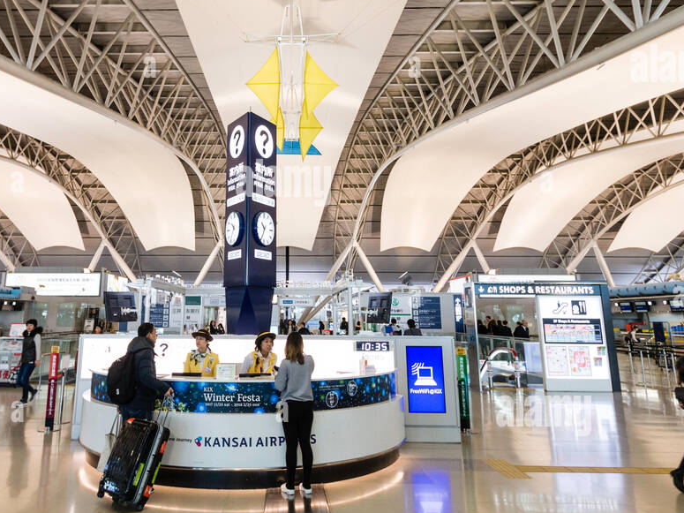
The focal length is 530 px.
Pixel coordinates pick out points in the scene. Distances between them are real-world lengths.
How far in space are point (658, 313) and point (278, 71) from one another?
108 feet

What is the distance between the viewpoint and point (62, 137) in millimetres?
19586

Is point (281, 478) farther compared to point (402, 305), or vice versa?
point (402, 305)

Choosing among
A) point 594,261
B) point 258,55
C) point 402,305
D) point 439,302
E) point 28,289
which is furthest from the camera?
point 594,261

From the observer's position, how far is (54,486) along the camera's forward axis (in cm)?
567

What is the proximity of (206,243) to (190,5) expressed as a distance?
3418 cm

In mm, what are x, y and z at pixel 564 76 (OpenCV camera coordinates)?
(5475, -4536, 13747)

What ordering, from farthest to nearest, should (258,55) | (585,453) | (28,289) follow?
1. (28,289)
2. (258,55)
3. (585,453)

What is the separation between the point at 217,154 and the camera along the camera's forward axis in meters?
35.4

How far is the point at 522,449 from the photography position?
8239 millimetres

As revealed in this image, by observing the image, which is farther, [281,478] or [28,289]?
[28,289]

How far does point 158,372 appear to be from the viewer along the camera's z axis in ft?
26.0

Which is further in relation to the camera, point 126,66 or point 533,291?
point 126,66

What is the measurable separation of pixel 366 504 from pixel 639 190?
39102 millimetres

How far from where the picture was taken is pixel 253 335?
855 centimetres

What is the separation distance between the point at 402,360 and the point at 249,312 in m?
2.73

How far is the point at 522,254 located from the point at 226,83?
3788 cm

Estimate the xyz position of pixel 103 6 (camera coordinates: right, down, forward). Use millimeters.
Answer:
(-6962, -7292, 14423)

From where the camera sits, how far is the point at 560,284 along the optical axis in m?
15.4

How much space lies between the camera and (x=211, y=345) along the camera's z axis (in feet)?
26.8

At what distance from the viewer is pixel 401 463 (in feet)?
23.8

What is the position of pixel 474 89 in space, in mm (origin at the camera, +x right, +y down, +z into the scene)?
(4343, -5627, 18111)

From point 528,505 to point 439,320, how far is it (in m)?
11.4
